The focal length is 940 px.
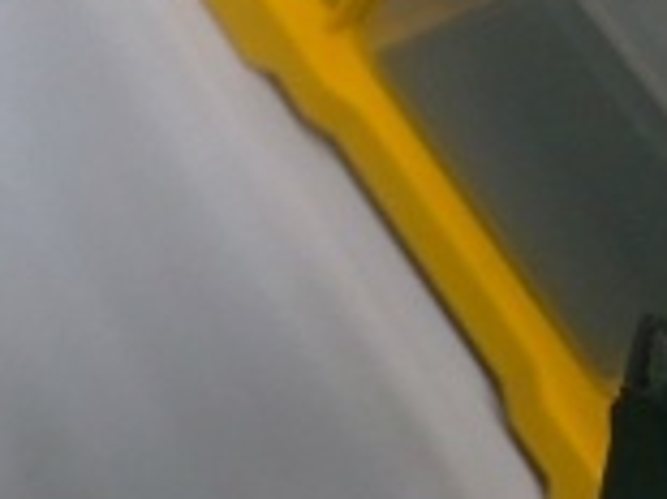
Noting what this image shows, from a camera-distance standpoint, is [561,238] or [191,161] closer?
[561,238]

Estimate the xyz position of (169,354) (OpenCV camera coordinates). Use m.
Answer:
(-0.039, 0.025, 0.219)

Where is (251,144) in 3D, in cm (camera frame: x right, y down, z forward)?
(-2.3, -2.8, 25.6)

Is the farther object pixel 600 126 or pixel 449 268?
pixel 449 268

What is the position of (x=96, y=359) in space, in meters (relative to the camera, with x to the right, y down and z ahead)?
(-0.055, 0.025, 0.211)

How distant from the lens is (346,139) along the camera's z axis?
0.826ft

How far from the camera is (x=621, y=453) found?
10.1cm

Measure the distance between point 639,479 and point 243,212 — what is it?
15.9 cm

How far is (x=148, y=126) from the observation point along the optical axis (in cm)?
24.5

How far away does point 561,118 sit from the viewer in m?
0.212

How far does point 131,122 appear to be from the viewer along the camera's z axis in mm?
243

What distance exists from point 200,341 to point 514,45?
96 millimetres

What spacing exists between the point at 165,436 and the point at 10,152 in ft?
0.265

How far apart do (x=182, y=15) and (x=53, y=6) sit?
0.037 metres

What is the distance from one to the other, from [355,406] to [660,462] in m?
0.142

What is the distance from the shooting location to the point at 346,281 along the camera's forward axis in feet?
0.816

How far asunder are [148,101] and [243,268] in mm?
53

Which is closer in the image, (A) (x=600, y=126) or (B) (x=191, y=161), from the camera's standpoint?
(A) (x=600, y=126)

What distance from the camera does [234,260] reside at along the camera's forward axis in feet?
0.779

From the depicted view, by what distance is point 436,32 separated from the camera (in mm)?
230

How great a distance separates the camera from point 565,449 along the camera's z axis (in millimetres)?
229
